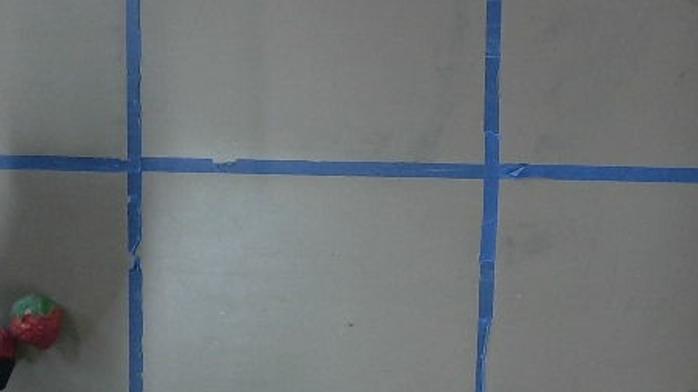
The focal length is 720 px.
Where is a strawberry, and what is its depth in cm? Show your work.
Position in the image: (36, 315)
Opposite edges: (27, 342), (44, 295)
Apparent span = sqrt((44 - 27)^2 + (342 - 295)^2) = 50 px
Actual span ≈ 3.1 cm
Depth = focal length * actual span / apparent span = 720 * 3.1 / 50 = 44.6 cm
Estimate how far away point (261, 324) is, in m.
0.498
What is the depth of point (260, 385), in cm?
50.1
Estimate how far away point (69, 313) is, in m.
0.503
